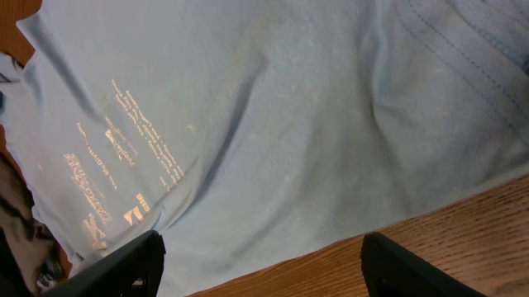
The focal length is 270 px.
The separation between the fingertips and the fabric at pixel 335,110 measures 3.8 in.
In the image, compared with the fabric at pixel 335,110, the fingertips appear lower.
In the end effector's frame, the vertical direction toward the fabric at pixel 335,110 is up.
